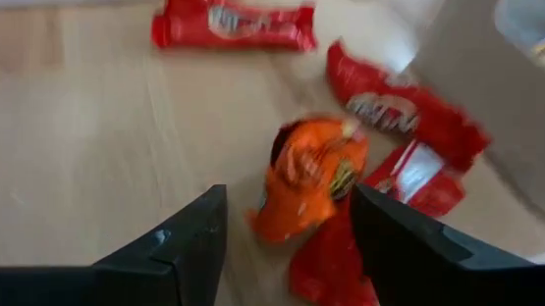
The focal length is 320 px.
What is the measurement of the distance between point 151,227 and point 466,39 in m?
0.161

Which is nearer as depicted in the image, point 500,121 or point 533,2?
point 500,121

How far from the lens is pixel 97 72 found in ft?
0.486

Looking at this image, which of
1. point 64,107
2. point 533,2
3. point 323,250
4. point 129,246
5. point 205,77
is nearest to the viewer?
point 129,246

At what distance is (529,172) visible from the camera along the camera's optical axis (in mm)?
141

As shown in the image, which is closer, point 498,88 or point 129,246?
point 129,246

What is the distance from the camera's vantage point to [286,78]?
0.168 meters

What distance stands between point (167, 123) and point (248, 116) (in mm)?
37

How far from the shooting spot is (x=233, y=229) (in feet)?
0.388

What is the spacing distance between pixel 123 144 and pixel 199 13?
7.8cm

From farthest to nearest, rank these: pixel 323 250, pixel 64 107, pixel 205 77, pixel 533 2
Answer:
pixel 533 2
pixel 205 77
pixel 64 107
pixel 323 250

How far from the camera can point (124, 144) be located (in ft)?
0.424

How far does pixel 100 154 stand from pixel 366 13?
190mm

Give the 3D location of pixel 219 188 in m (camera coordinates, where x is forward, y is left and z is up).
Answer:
(0.100, 0.017, -0.011)

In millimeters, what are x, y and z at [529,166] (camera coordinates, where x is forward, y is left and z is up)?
(141, -113, -6)

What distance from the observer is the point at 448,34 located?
16.0 cm

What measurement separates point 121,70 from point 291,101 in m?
0.083

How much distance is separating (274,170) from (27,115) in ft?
0.350

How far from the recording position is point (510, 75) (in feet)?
0.449

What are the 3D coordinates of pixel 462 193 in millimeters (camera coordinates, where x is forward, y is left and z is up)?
(131, -77, -17)

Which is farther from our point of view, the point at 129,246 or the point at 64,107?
the point at 64,107

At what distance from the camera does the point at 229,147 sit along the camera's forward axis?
13.8 cm

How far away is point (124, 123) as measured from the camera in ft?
0.443
